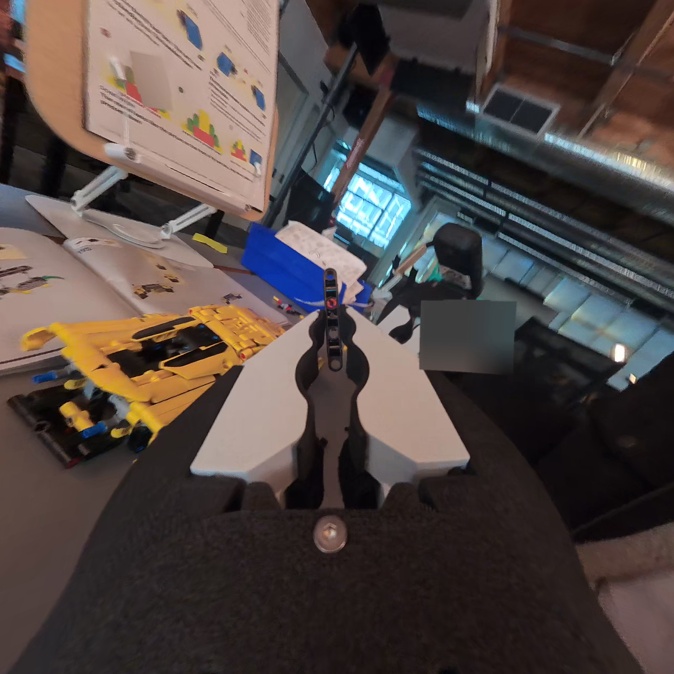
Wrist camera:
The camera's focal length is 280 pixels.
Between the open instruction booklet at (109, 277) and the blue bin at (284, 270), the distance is 36.6 centimeters.
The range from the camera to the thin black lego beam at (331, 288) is 14.8 centimeters.
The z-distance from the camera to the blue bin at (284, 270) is 64.1 centimeters.
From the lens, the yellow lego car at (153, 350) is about 20.7 centimeters away.
